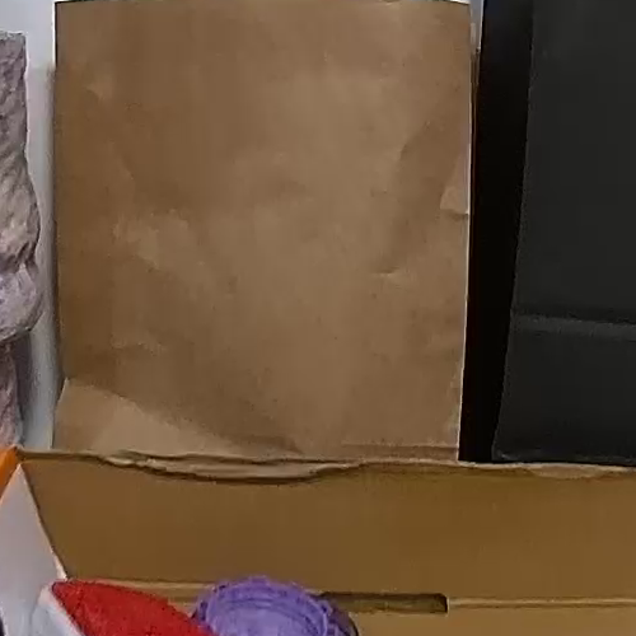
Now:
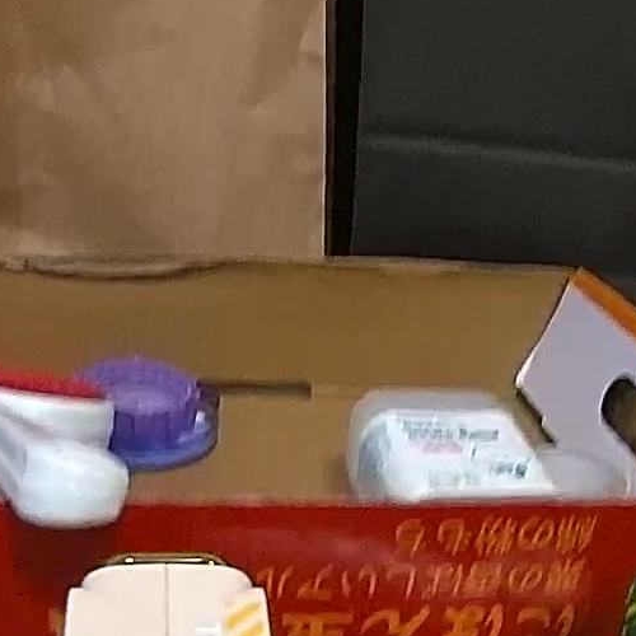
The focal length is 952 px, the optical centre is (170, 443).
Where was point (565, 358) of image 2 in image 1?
out of view
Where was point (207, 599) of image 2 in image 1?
out of view
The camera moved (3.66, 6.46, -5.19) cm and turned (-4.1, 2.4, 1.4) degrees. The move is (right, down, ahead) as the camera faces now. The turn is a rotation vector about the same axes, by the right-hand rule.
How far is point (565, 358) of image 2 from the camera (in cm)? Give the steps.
Match in image 1: out of view, so can't triangulate
Estimated depth ≈ 42.2 cm
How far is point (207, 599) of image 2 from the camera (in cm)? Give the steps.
Match in image 1: out of view, so can't triangulate
Estimated depth ≈ 14.7 cm
